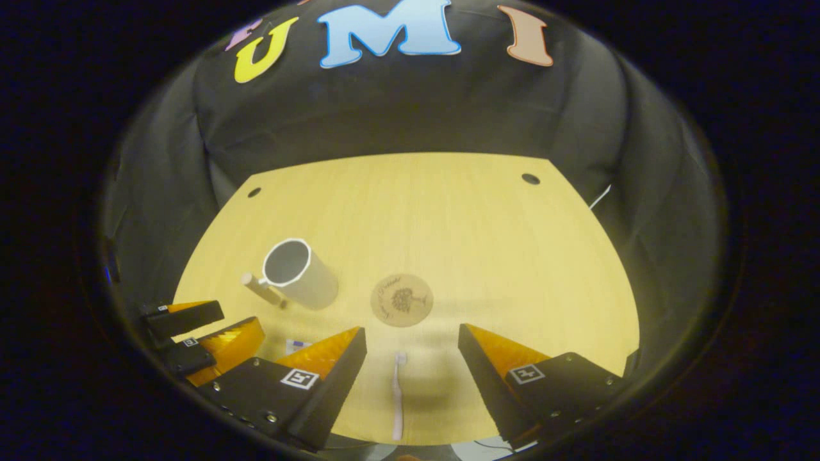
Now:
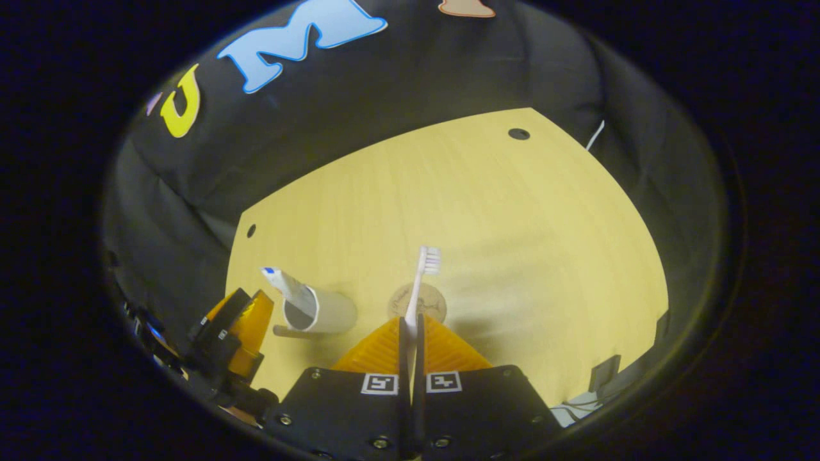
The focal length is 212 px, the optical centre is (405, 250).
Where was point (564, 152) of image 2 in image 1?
[567, 205]
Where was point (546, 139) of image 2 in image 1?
[554, 189]
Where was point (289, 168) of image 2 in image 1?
[318, 150]
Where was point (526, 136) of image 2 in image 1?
[537, 182]
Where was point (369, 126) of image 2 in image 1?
[406, 137]
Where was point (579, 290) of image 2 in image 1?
[558, 317]
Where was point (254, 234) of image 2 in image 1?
[255, 197]
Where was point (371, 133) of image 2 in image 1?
[404, 144]
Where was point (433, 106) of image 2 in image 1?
[467, 137]
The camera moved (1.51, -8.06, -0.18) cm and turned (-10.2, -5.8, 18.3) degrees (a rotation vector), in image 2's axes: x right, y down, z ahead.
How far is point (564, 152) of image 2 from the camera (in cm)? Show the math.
Same point in image 1: (567, 205)
Lens distortion: too large to triangulate
Depth by eye ≈ 34.0 cm
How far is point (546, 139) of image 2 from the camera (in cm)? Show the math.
Same point in image 1: (554, 189)
Lens distortion: too large to triangulate
Depth by eye ≈ 37.1 cm
